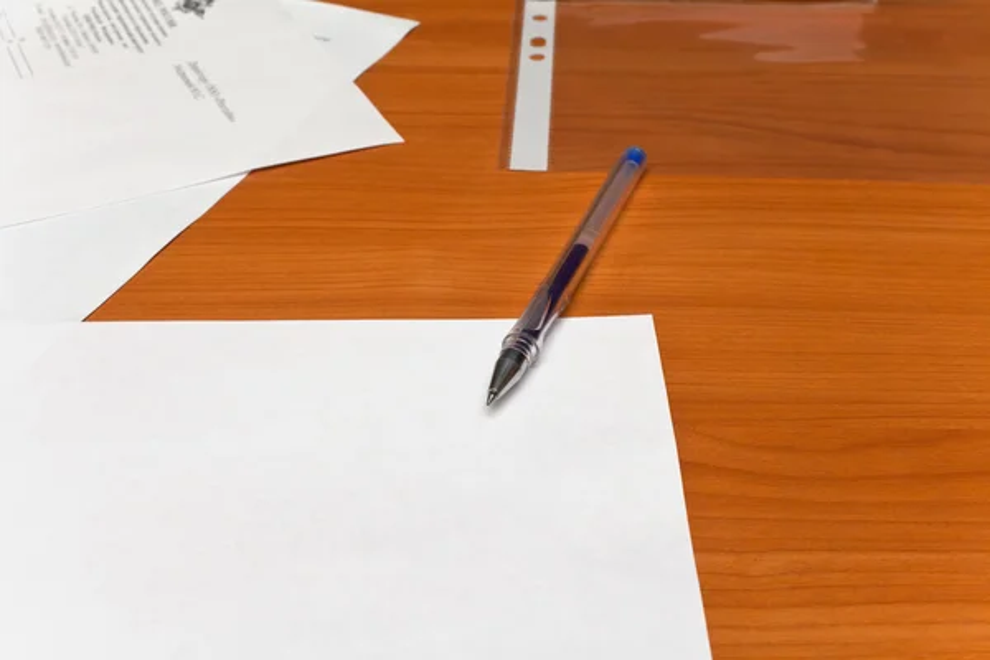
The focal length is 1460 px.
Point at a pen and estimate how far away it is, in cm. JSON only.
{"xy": [566, 276], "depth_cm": 53.6}
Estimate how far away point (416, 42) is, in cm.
68.1
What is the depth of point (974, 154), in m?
0.602
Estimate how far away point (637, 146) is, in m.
0.611
